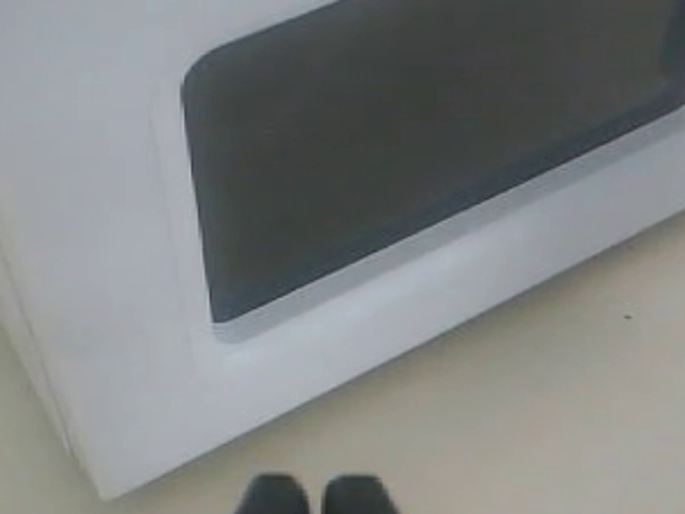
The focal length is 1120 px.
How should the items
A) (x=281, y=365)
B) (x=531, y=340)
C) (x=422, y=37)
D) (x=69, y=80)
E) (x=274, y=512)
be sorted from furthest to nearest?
(x=531, y=340) → (x=281, y=365) → (x=422, y=37) → (x=69, y=80) → (x=274, y=512)

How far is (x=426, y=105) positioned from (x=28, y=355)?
0.178m

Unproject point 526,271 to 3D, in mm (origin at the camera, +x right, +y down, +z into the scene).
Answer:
(77, 6, 471)

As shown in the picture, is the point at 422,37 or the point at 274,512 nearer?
the point at 274,512

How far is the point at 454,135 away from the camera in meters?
0.374

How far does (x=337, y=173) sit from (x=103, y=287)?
0.268 feet

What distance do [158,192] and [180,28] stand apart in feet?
0.179

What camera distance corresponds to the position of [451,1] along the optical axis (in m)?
0.321

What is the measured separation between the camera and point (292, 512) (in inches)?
4.09

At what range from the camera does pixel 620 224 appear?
48.6cm

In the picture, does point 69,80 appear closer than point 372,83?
Yes

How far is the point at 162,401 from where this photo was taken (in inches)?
15.26

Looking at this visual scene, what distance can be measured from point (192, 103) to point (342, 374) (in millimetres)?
175

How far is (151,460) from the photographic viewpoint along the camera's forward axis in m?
0.411

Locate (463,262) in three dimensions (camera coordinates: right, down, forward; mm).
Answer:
(47, 2, 434)

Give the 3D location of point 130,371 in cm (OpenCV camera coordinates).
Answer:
(-7.0, 3.8, 36.8)

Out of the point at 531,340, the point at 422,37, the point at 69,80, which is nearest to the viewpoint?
the point at 69,80

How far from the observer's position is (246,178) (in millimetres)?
332

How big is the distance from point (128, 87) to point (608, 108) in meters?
0.205

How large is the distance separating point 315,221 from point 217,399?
0.268ft

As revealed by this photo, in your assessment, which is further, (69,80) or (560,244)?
(560,244)

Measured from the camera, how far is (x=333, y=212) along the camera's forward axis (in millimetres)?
370

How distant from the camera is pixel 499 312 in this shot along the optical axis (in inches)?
19.64
